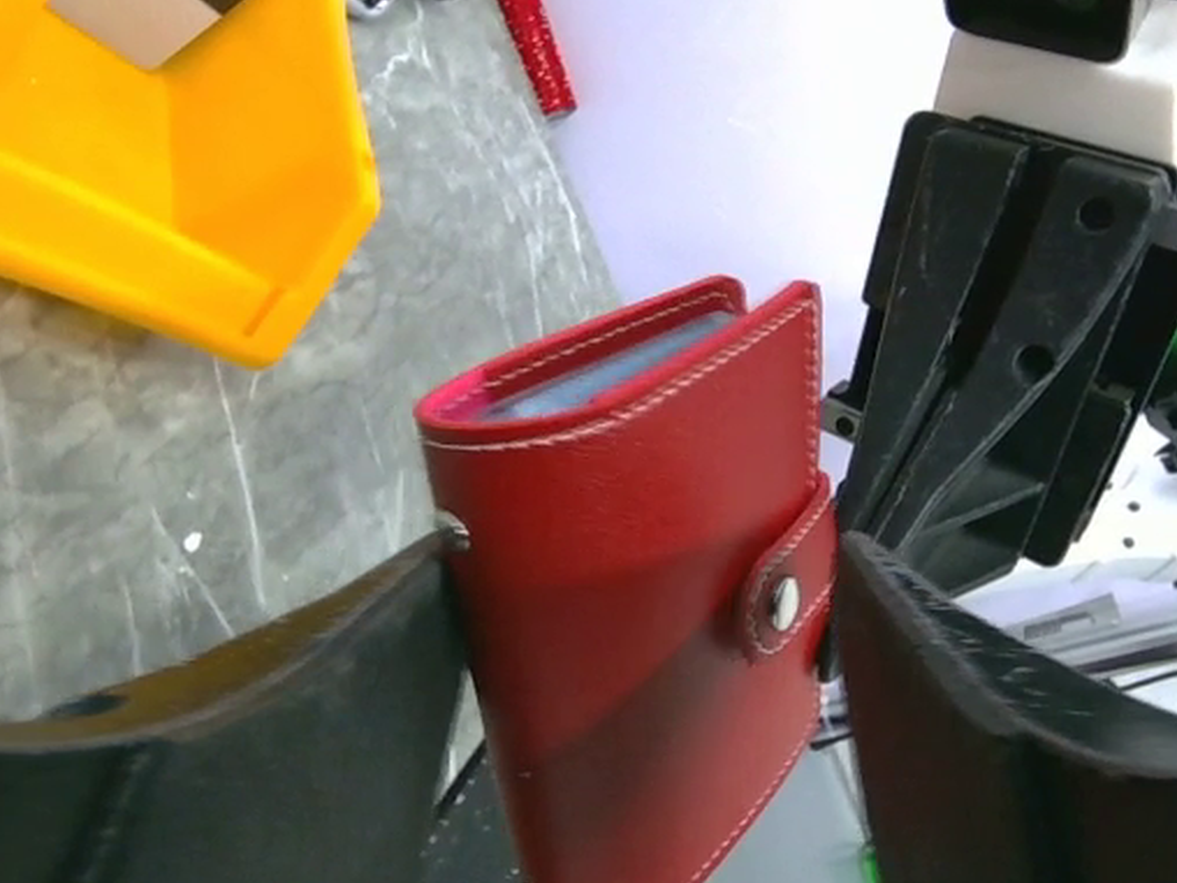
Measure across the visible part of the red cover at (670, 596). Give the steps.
True span ≈ 9.9 cm
Endpoints: (608, 316), (727, 852)
Apparent span = √((727 − 608)² + (852 − 316)²) = 549 px
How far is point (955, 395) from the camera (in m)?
0.196
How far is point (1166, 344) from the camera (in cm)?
21.2
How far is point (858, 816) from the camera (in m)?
0.939
